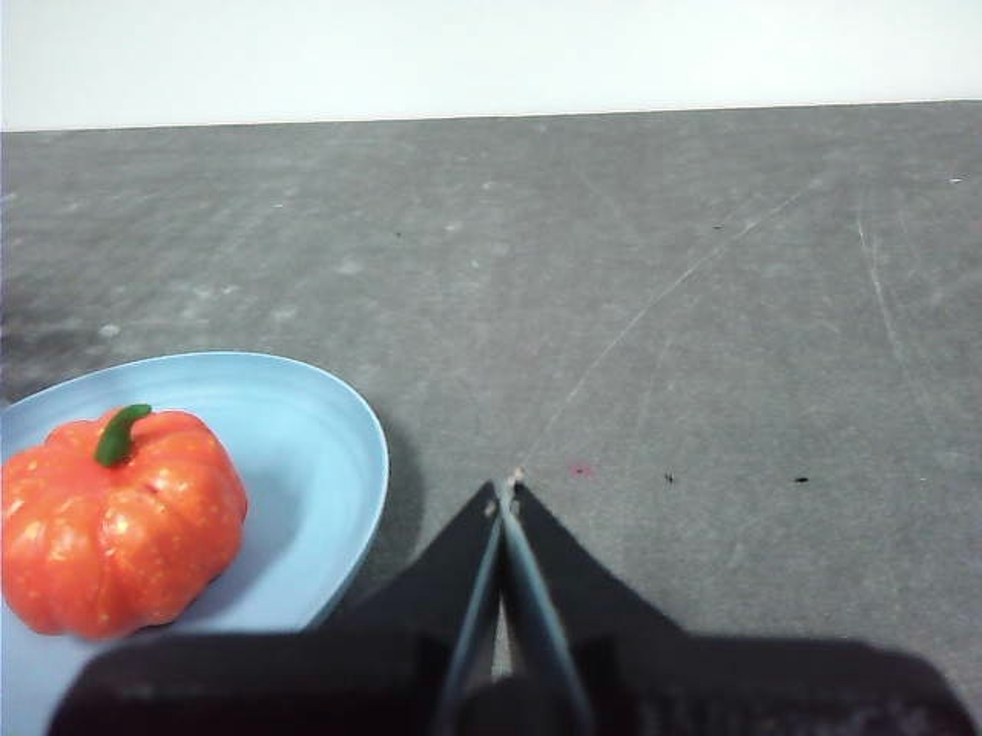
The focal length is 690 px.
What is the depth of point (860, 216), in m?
0.480
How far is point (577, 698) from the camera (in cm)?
7.1
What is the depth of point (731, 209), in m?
0.503
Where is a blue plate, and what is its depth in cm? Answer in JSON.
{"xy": [301, 437], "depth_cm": 31.5}
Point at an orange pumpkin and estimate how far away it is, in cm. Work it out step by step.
Location: (125, 509)
Edges: (124, 410), (124, 634)
Span in pixels = 634 - 410 = 224 px
True span ~ 7.1 cm
Depth = focal length * true span / span in pixels = 690 * 7.1 / 224 = 21.9 cm
